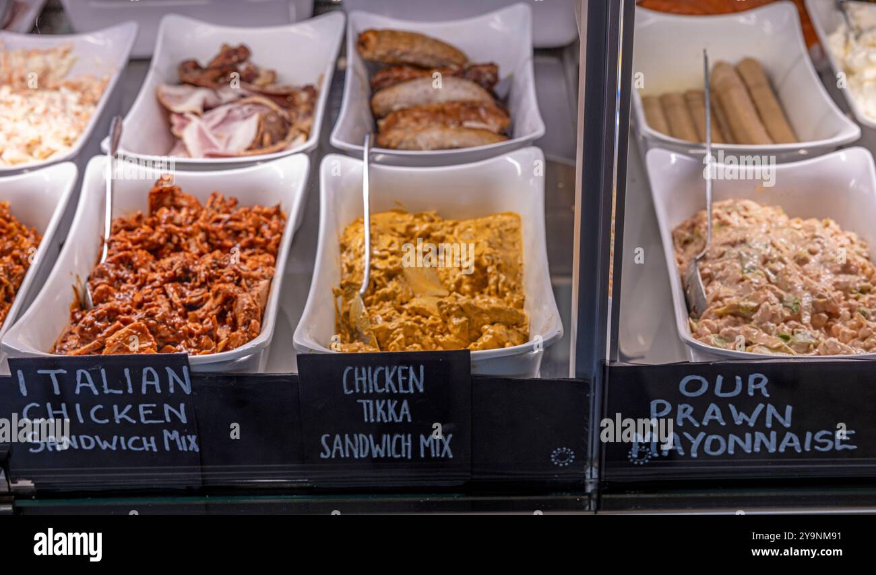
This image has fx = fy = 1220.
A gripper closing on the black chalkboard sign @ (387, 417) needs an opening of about 11.8 centimetres.
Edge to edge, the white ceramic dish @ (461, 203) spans 19.6 centimetres.
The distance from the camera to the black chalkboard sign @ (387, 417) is 85.9 centimetres.
